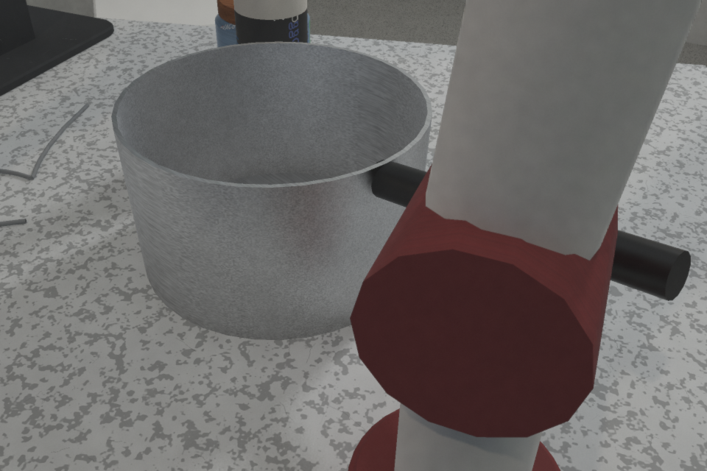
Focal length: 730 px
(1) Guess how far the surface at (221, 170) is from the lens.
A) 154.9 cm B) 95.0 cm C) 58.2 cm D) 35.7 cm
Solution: C)
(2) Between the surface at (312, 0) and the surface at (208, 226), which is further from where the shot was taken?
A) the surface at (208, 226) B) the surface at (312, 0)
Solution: B)
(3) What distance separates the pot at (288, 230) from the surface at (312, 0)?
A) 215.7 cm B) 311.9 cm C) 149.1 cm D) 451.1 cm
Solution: B)
